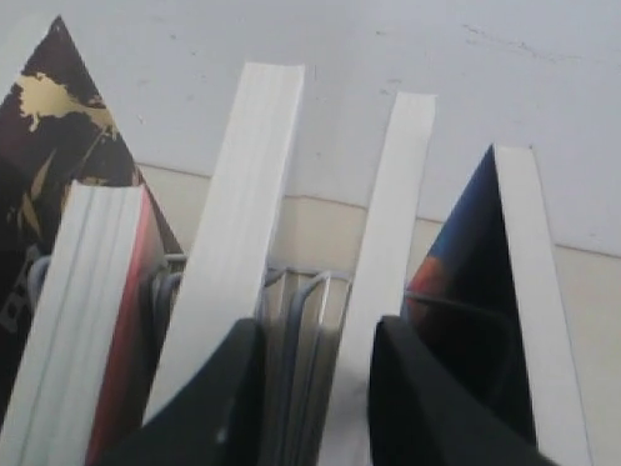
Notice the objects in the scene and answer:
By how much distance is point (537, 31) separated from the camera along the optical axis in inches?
9.78

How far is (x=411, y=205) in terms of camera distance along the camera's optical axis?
0.15m

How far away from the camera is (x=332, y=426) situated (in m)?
0.13

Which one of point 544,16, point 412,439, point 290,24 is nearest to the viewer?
point 412,439

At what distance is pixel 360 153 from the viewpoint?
34.5 centimetres

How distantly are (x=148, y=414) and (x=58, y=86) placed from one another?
0.386ft

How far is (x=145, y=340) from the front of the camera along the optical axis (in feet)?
0.52

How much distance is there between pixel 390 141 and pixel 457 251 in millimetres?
43

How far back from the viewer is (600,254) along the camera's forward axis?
37.3cm

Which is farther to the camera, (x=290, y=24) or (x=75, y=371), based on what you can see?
(x=290, y=24)

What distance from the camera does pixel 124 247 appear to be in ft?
0.47

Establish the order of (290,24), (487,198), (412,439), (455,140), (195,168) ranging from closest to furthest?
(412,439) → (487,198) → (290,24) → (455,140) → (195,168)

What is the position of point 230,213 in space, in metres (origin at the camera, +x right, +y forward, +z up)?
(-0.019, 0.148, 0.005)

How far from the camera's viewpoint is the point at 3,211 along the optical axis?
0.18m

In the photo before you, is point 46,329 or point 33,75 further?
point 33,75

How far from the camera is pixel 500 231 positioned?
14.8 cm

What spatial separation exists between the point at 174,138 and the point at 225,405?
0.31m

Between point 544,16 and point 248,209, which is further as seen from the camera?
point 544,16

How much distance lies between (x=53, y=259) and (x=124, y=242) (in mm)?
15

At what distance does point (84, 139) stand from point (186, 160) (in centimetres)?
18.2

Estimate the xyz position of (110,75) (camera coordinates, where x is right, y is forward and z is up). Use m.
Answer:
(-0.111, 0.341, 0.087)

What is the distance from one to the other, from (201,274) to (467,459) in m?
0.08

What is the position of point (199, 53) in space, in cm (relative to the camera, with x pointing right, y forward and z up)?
(-5.6, 30.9, 9.1)
